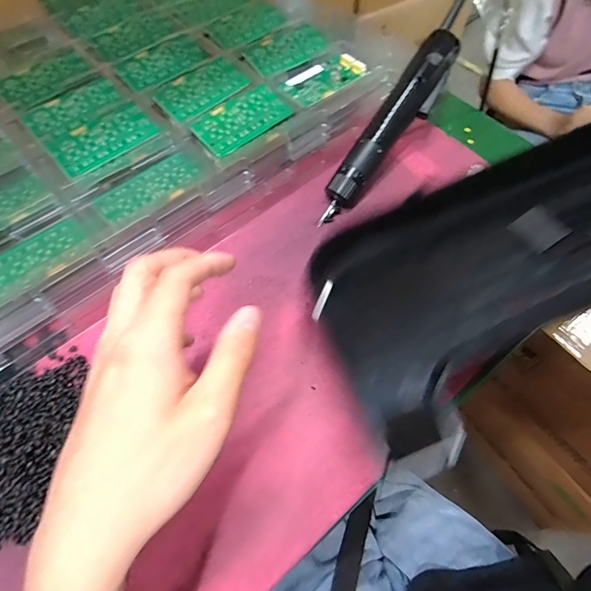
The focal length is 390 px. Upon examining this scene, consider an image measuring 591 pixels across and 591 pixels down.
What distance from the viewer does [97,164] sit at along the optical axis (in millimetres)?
365

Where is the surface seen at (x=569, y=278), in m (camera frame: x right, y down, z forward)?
(0.206, -0.013, 0.294)

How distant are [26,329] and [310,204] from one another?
27.7 centimetres

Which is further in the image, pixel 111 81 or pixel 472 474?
pixel 472 474

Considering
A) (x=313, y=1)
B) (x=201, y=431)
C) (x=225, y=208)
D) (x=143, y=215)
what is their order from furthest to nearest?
(x=313, y=1) > (x=225, y=208) > (x=143, y=215) > (x=201, y=431)

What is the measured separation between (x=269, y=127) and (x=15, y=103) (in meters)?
0.266

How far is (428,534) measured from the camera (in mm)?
416

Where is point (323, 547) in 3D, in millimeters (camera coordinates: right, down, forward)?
(29, 258, 399)

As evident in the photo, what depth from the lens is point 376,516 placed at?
453mm

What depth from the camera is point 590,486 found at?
2.343 feet

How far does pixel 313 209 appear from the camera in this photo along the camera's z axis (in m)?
0.406

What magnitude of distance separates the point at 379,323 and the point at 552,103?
3.450 ft

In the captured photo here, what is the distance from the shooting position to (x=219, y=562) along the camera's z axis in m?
0.256

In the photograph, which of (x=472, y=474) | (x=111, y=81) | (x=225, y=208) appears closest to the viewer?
(x=225, y=208)

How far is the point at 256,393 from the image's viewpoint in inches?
12.16

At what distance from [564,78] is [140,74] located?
3.608ft

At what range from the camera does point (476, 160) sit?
1.413 ft

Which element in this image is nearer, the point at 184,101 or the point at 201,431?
the point at 201,431

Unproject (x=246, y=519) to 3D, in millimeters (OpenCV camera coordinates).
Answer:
(-33, 154, 268)

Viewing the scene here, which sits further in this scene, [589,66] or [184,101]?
[589,66]

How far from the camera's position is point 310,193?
42.0 cm

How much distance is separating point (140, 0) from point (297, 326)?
0.482 m

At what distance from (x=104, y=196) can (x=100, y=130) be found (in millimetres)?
76
